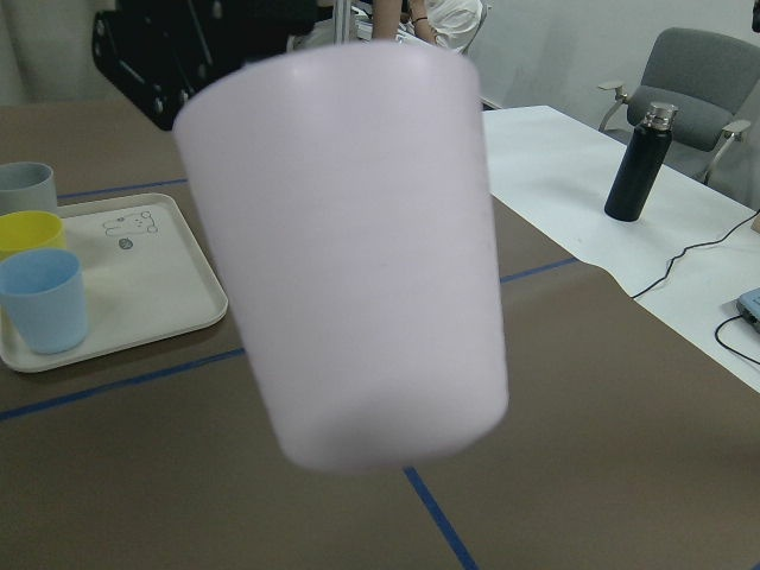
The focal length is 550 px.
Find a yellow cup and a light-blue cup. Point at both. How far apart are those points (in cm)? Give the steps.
Yellow cup: at (25, 230), depth: about 59.4 cm
Light-blue cup: at (40, 279), depth: about 54.5 cm
Offset in the image plane: about 7.1 cm
Depth offset = 59.4 - 54.5 = 4.9 cm
Straight-line distance = sqrt(offset in the image plane^2 + depth offset^2) = sqrt(7.1^2 + 4.9^2) = 8.6 cm
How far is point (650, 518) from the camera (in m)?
0.463
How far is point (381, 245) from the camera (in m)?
0.137
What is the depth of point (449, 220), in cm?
14.4
